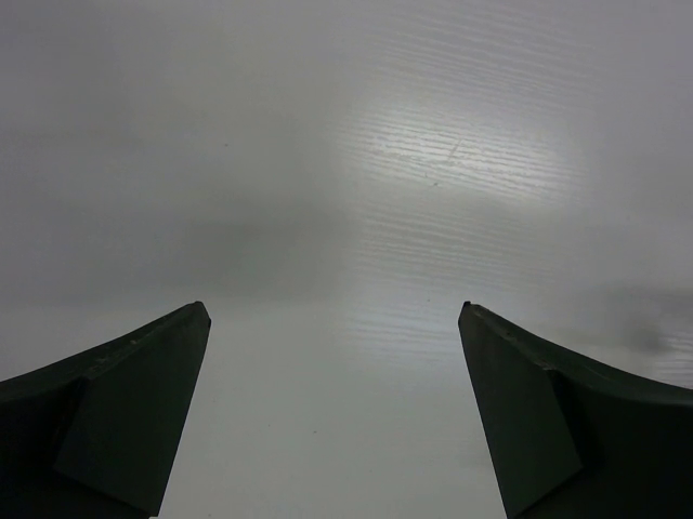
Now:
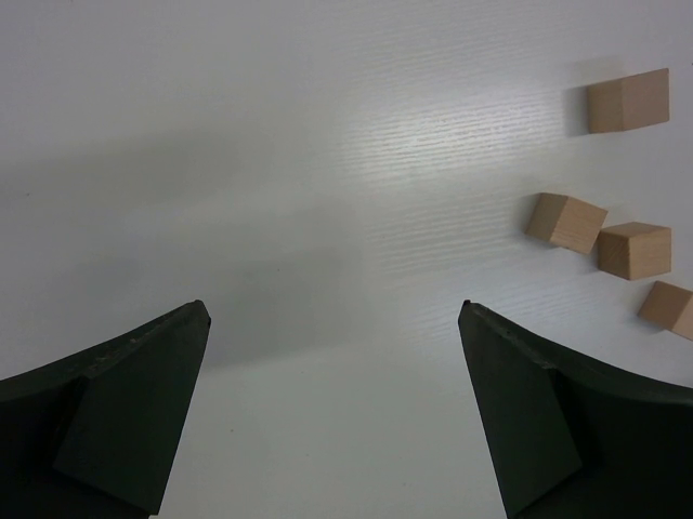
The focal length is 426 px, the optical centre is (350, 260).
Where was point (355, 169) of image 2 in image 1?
[540, 235]
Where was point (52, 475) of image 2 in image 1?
on the gripper
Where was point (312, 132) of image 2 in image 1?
[522, 188]
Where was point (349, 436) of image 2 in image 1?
[417, 464]
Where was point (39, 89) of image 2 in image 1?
[294, 45]
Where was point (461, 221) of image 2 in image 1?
[600, 310]
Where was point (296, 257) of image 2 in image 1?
[452, 295]
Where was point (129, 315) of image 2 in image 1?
[275, 297]
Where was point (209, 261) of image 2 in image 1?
[375, 272]
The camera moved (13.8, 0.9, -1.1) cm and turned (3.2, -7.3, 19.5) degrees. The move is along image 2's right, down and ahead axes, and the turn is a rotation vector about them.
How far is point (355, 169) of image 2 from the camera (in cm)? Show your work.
Match in image 1: (540, 235)
Lens distortion: small
Corrected for the turn = (540, 235) rotated by (-3.2, 7.3, -19.5) degrees = (590, 182)
Disparity in x = 590 − 355 = 235 px
Pixels from centre = 590 − 350 = 240 px
Depth = (focal length × move right − pixels from centre × move ahead) ÷ disparity = (426 × 13.8 − 240 × (-1.1)) ÷ 235 = (5878.8 − (-264)) ÷ 235 = 6142.8 ÷ 235 = 26.1 cm
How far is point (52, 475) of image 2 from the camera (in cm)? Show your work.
Match in image 1: it moves with the camera, so can't triangulate
Depth ≈ 7.4 cm
